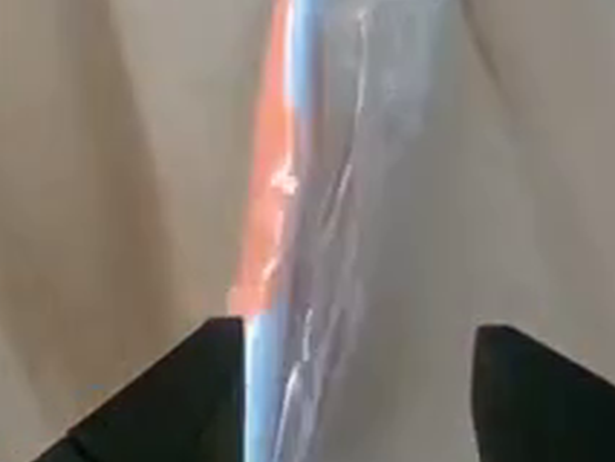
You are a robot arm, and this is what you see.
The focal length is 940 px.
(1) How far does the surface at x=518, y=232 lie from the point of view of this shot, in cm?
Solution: Maybe 15.6cm.
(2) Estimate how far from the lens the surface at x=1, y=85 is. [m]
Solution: It's 0.139m away.
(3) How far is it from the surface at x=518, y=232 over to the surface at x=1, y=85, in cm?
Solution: I get 8.5cm.
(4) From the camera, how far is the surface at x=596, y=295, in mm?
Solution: Roughly 159mm from the viewpoint.
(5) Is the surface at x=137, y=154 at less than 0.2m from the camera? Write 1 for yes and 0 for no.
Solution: 1
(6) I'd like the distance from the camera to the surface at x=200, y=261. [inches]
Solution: Roughly 5.7in from the viewpoint.
